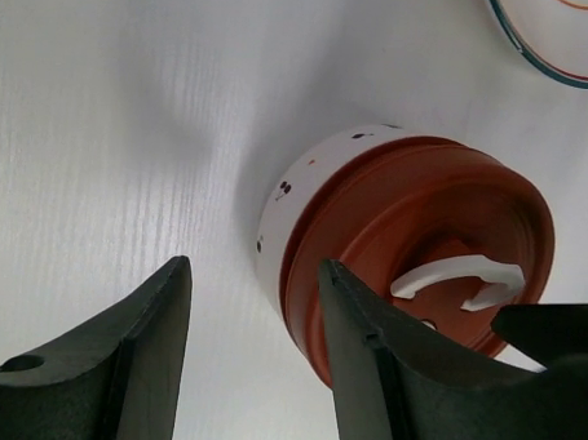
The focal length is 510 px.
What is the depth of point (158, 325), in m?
0.100
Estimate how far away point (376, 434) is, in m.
0.082
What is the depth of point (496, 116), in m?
0.266
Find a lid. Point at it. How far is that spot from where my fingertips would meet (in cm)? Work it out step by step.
Where the fingertips would meet: pixel (257, 272), depth ~ 14.9 cm
Lid: pixel (430, 201), depth ~ 17.8 cm
Forward = object depth - fingertip depth = 17.8 - 14.9 = 2.9 cm
Right of the fingertips ~ 6.1 cm
Down from the fingertips ~ -2.1 cm
Distance = sqrt(forward**2 + right**2 + down**2) = sqrt(2.9**2 + 6.1**2 + (-2.1)**2) = 7.1 cm
